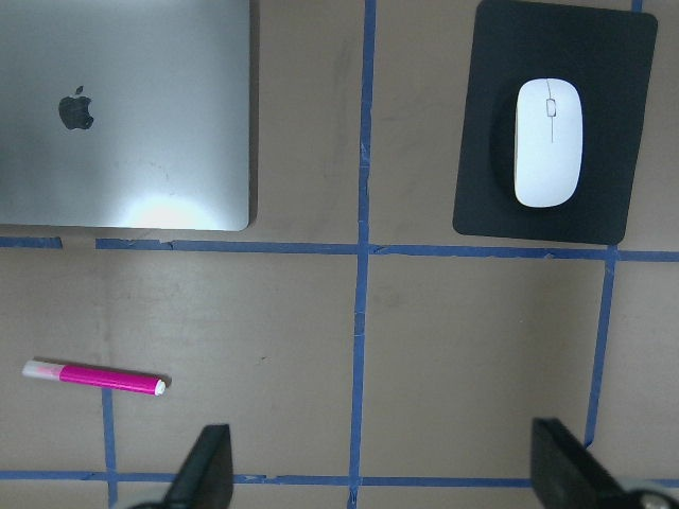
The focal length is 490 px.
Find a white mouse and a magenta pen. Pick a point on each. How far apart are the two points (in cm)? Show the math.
White mouse: at (549, 142), depth: about 42.4 cm
Magenta pen: at (94, 374), depth: about 47.1 cm
Offset across the image: about 46.8 cm
Depth offset = 47.1 - 42.4 = 4.7 cm
Total distance = sqrt(offset across the image^2 + depth offset^2) = sqrt(46.8^2 + 4.7^2) = 47.0 cm
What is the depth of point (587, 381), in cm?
49.1
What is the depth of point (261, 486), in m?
0.50
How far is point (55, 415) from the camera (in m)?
0.49
